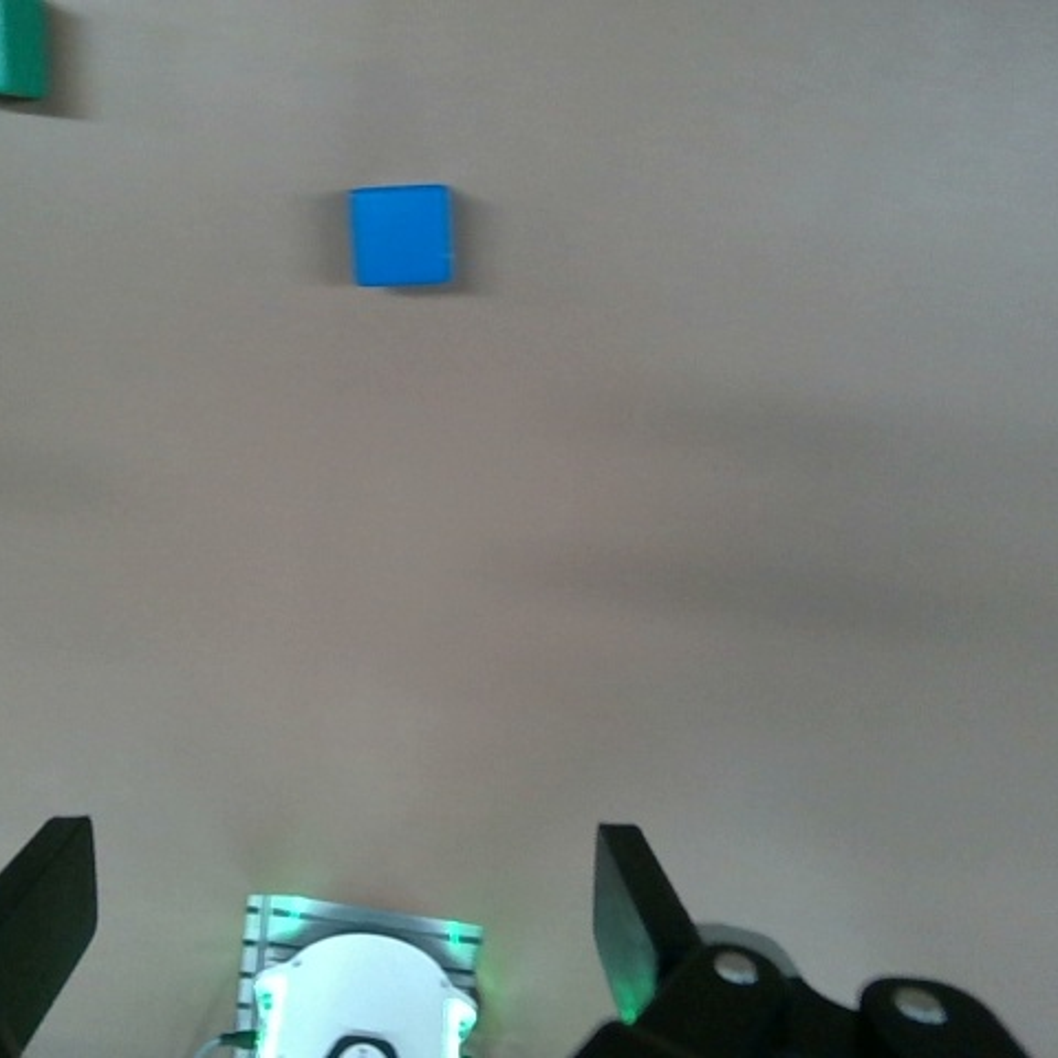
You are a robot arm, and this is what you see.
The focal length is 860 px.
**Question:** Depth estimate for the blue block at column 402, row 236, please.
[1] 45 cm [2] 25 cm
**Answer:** 1

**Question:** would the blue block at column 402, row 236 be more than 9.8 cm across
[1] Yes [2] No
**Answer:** 2

